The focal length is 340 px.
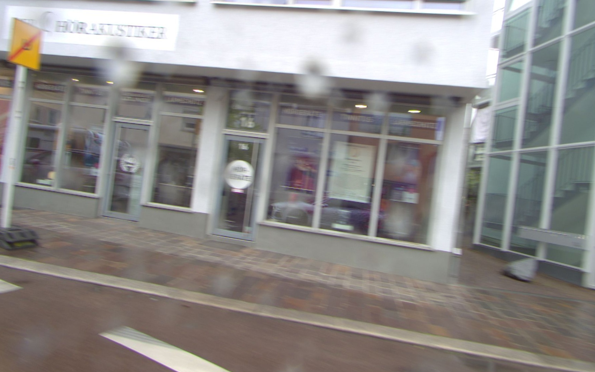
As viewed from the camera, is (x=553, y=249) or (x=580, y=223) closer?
(x=580, y=223)

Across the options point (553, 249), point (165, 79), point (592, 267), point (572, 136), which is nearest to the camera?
point (165, 79)

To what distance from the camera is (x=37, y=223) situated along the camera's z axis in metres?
6.80

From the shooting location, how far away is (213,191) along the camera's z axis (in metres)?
7.58

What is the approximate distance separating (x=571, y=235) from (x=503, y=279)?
2293 millimetres

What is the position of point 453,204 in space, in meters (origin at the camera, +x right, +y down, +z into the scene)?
(3.02, 0.34, 6.60)

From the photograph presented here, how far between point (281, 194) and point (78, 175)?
6.11 m

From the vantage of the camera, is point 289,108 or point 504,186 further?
point 504,186

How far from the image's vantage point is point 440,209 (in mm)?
6643

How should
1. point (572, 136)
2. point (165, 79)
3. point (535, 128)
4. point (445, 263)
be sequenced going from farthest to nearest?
point (535, 128), point (572, 136), point (165, 79), point (445, 263)

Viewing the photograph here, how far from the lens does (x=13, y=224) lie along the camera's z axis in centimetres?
654

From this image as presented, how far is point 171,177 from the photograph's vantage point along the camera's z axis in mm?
15130

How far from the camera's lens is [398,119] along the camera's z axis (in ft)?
25.5

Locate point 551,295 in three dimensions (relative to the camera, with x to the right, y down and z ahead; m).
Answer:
(5.07, 2.11, 6.77)

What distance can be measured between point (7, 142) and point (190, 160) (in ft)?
22.9

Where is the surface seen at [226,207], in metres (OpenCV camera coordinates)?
(-1.76, 0.50, 8.56)

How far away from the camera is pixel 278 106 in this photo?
7.37 m

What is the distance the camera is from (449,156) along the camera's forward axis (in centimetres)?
663

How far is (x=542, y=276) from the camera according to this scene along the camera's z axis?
8701 mm

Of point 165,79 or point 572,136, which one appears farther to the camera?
point 572,136

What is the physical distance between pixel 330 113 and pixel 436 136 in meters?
2.63

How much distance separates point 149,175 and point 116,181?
1910 mm

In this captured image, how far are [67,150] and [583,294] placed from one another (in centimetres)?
1222
